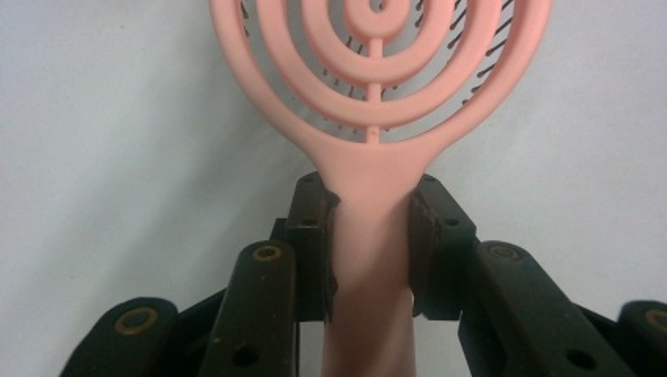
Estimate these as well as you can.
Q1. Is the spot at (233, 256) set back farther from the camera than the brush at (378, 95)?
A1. yes

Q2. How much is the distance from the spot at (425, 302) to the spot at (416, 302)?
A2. 0.5 cm

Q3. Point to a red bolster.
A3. I can't see the red bolster here.

